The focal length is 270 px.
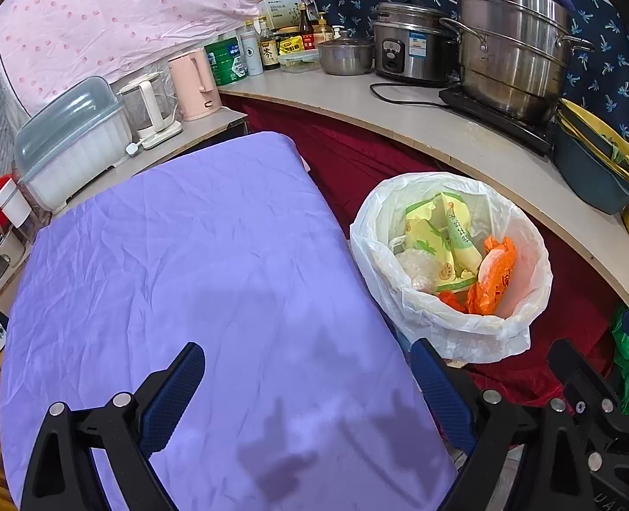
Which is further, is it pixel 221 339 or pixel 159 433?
pixel 221 339

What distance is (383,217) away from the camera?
33.3 cm

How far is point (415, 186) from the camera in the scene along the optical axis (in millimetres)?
359

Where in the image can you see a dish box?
(69,144)

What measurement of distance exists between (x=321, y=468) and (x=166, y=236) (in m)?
0.35

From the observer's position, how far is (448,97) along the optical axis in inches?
18.49

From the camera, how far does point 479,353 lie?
0.725 ft

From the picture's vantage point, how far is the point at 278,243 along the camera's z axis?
32.8 cm

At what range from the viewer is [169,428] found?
0.07m

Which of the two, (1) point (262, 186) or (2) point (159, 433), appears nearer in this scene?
(2) point (159, 433)

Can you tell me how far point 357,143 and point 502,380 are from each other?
72.0 centimetres

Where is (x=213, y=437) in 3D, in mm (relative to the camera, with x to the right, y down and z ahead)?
(-89, 161, 185)

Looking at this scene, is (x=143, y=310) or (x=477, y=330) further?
(x=143, y=310)

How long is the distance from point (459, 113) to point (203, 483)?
760 mm

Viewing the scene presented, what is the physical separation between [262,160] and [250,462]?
1.482 feet

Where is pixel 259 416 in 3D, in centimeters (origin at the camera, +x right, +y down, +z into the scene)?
(-4.7, 14.1, 20.0)

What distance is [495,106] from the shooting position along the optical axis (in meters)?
0.41

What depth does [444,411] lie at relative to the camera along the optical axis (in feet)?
0.24
